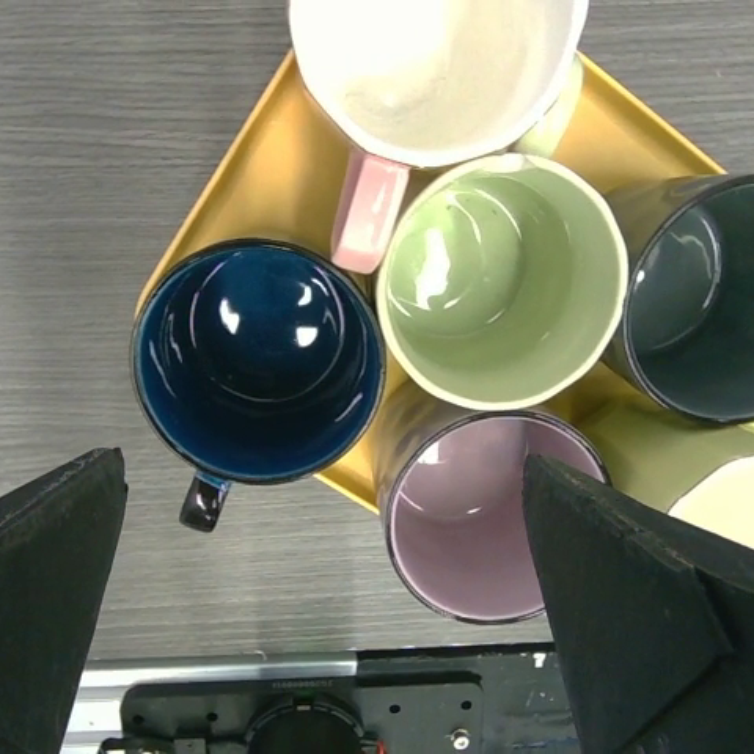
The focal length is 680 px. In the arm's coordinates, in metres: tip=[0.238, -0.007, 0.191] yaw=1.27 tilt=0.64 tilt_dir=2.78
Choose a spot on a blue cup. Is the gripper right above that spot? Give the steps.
Blue cup: pixel (256, 329)
Spot straight below the gripper: (309, 336)
Error right in the picture ≈ -0.025 m
Error up in the picture ≈ 0.003 m
Picture right, in the arm's axes = (cos(yaw), sin(yaw)) = (cos(1.27), sin(1.27)) = (0.296, 0.955)
Picture up, in the arm's axes = (-sin(yaw), cos(yaw)) = (-0.955, 0.296)
Move = error right × picture right + error up × picture up = -0.025 × (0.296, 0.955) + 0.003 × (-0.955, 0.296) = (-0.010, -0.023) m
Goal = tip + move = (0.238, -0.007) + (-0.010, -0.023) = (0.228, -0.030) m
Distance to move = √((-0.010)² + (-0.023)²) = 0.025 m
Lined up (within 0.02 m)? 0.025 ≥ 0.02, so no
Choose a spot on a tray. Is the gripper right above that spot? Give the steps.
Tray: pixel (275, 184)
Spot straight below the gripper: (309, 336)
Error right in the picture ≈ -0.015 m
Error up in the picture ≈ 0.068 m
Picture right, in the arm's axes = (cos(yaw), sin(yaw)) = (cos(1.27), sin(1.27)) = (0.296, 0.955)
Picture up, in the arm's axes = (-sin(yaw), cos(yaw)) = (-0.955, 0.296)
Move = error right × picture right + error up × picture up = -0.015 × (0.296, 0.955) + 0.068 × (-0.955, 0.296) = (-0.069, 0.006) m
Goal = tip + move = (0.238, -0.007) + (-0.069, 0.006) = (0.169, -0.001) m
Distance to move = √((-0.069)² + 0.006²) = 0.069 m
Lined up (within 0.02 m)? 0.069 ≥ 0.02, so no
